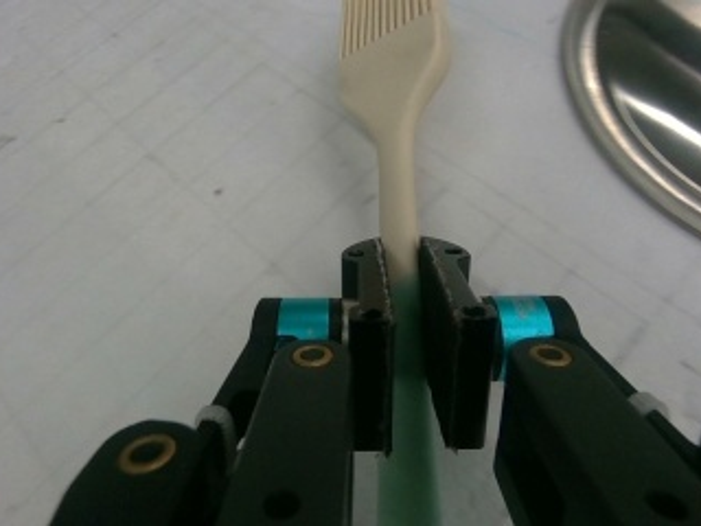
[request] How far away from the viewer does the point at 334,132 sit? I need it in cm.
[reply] about 14.4 centimeters
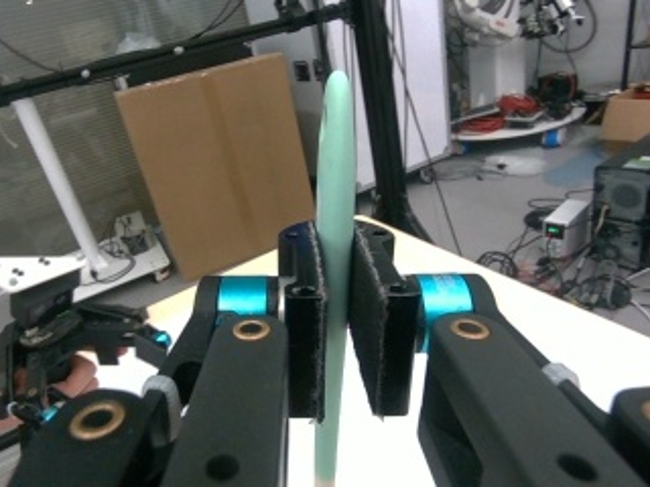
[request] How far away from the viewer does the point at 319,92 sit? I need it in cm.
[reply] about 234.4 centimeters
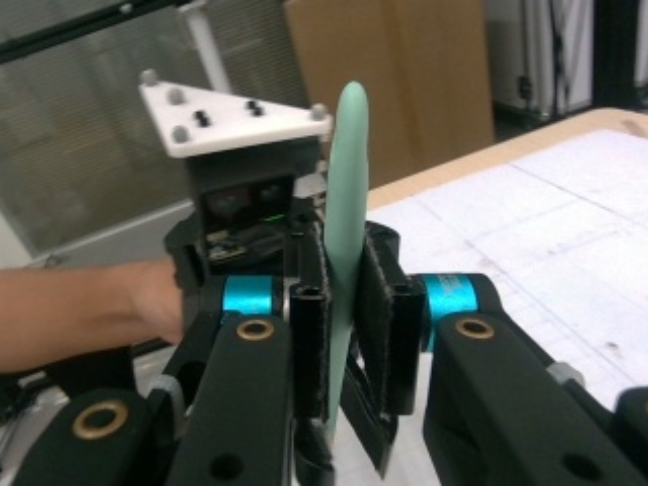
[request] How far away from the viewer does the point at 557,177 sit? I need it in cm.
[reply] about 51.0 centimeters
